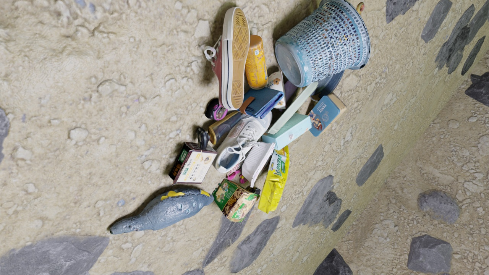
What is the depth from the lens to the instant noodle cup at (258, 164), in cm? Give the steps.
Edge pixels: (274, 143), (250, 186)
True size across the view: about 16.5 cm
Apparent size = sqrt((274 - 250)^2 + (186 - 143)^2) = 49 px
Focal length: about 350 px
Depth = focal length * true size / apparent size = 350 * 16.5 / 49 = 117.9 cm
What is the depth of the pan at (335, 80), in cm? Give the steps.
Edge pixels: (364, 5), (314, 101)
True size across the view: about 36.6 cm
Apparent size = sqrt((364 - 314)^2 + (101 - 5)^2) = 108 px
Depth = focal length * true size / apparent size = 350 * 36.6 / 108 = 118.6 cm
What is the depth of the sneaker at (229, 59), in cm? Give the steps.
Edge pixels: (235, 7), (224, 108)
True size across the view: about 24.6 cm
Apparent size = sqrt((235 - 224)^2 + (108 - 7)^2) = 102 px
Depth = focal length * true size / apparent size = 350 * 24.6 / 102 = 84.4 cm
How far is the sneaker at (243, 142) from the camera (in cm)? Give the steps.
Edge pixels: (270, 111), (223, 173)
True size across the view: about 22.9 cm
Apparent size = sqrt((270 - 223)^2 + (173 - 111)^2) = 78 px
Depth = focal length * true size / apparent size = 350 * 22.9 / 78 = 102.8 cm
